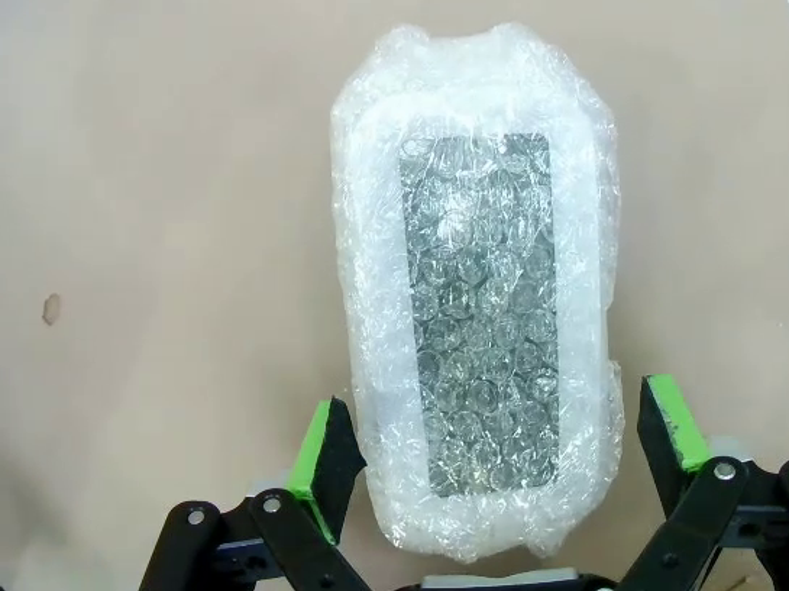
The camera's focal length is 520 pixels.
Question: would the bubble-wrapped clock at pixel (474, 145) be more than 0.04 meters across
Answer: yep

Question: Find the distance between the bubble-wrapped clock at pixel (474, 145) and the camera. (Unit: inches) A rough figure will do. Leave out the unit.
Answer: 5

